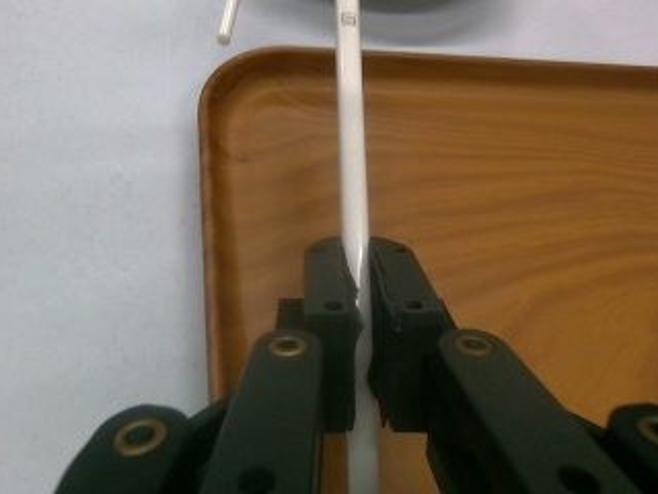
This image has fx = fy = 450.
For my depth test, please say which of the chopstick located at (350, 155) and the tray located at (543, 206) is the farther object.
tray
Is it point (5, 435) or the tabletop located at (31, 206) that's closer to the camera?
point (5, 435)
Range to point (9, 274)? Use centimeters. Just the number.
11.9
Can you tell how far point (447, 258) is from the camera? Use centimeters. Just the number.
14.5
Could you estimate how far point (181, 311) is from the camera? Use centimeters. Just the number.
12.3
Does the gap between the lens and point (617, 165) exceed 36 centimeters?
No.
